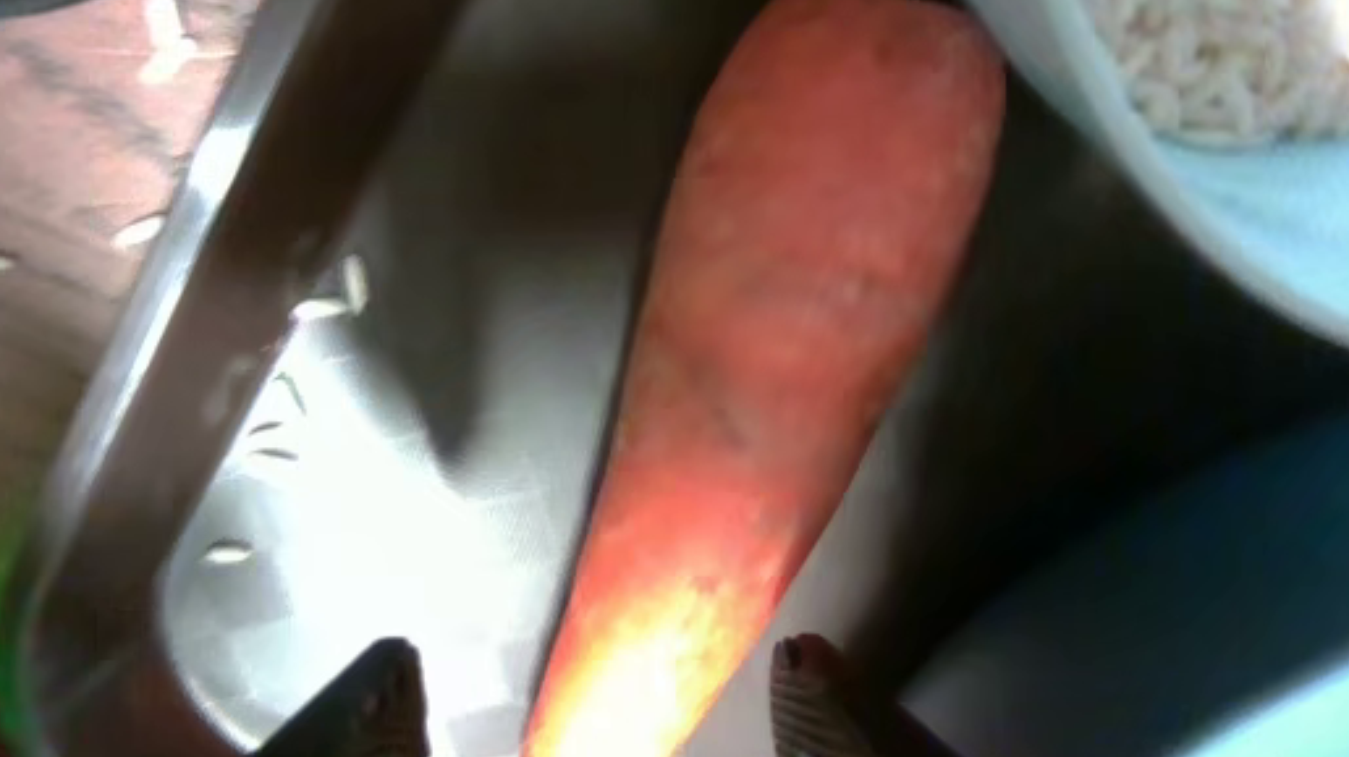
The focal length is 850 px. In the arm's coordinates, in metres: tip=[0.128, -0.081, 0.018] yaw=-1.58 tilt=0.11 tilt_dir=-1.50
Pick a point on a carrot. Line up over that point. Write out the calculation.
Carrot: at (844, 137)
Where the gripper would land: (581, 617)
Gap right in the picture: about 0.022 m
Gap up in the picture: about 0.059 m
Picture right, in the arm's axes = (cos(yaw), sin(yaw)) = (cos(-1.58), sin(-1.58)) = (-0.009, -1.000)
Picture up, in the arm's axes = (-sin(yaw), cos(yaw)) = (1.000, -0.009)
Move = gap right * picture right + gap up * picture up = 0.022 * (-0.009, -1.000) + 0.059 * (1.000, -0.009) = (0.059, -0.023) m
New position = tip + move = (0.128, -0.081) + (0.059, -0.023) = (0.187, -0.104) m
Distance to move = sqrt(0.059^2 + (-0.023)^2) = 0.063 m
Already lined up (within 0.02 m)? 0.063 >= 0.02, so no
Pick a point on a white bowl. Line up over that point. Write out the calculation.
White bowl: at (1305, 216)
Where the gripper would land: (581, 617)
Gap right in the picture: about 0.066 m
Gap up in the picture: about 0.053 m
Picture right, in the arm's axes = (cos(yaw), sin(yaw)) = (cos(-1.58), sin(-1.58)) = (-0.009, -1.000)
Picture up, in the arm's axes = (-sin(yaw), cos(yaw)) = (1.000, -0.009)
Move = gap right * picture right + gap up * picture up = 0.066 * (-0.009, -1.000) + 0.053 * (1.000, -0.009) = (0.052, -0.066) m
New position = tip + move = (0.128, -0.081) + (0.052, -0.066) = (0.180, -0.147) m
Distance to move = sqrt(0.052^2 + (-0.066)^2) = 0.084 m
Already lined up (within 0.02 m)? 0.084 >= 0.02, so no
